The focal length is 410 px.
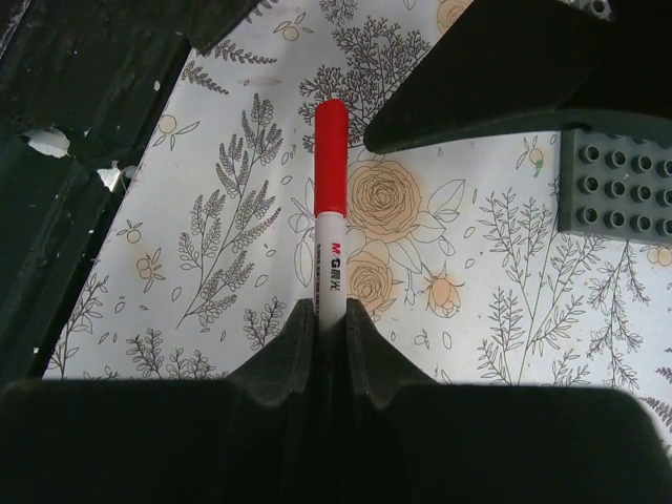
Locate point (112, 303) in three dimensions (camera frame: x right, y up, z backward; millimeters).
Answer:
(-95, -20, -174)

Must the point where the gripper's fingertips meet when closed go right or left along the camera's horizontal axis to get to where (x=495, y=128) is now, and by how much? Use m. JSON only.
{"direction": "right", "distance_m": 0.055}

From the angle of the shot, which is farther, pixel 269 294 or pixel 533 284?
pixel 533 284

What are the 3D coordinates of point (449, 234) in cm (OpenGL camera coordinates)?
(5.6, 1.1, -20.4)

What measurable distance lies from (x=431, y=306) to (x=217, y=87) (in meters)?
0.14

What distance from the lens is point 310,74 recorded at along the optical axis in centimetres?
19.7

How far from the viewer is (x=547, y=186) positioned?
8.50 inches

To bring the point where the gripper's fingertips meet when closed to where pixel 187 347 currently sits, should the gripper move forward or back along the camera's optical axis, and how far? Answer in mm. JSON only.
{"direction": "forward", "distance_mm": 29}

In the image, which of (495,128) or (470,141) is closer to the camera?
(495,128)

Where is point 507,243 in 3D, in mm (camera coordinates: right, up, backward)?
(87, 7, -209)

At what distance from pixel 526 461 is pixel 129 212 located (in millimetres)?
184

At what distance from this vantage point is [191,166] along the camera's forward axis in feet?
0.60

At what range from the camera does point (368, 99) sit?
0.20 metres

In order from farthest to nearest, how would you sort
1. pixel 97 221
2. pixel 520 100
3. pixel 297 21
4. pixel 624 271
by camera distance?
1. pixel 624 271
2. pixel 297 21
3. pixel 97 221
4. pixel 520 100

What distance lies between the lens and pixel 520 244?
21.1 cm

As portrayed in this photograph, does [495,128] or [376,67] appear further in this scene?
[376,67]

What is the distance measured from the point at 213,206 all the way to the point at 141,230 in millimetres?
32

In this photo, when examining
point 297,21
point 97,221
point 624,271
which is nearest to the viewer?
point 97,221

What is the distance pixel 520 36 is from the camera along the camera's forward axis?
12.8cm

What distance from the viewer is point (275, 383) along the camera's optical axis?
74mm

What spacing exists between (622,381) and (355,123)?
193mm

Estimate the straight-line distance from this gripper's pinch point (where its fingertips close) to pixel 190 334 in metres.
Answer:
0.07

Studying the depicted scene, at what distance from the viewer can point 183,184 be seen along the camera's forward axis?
0.599 ft

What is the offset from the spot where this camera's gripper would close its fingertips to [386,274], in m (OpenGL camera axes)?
(0.025, 0.011, -0.047)

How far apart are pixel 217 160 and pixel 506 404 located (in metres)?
0.18

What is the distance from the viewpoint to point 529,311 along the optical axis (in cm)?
20.9

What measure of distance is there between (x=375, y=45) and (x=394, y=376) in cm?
17.9
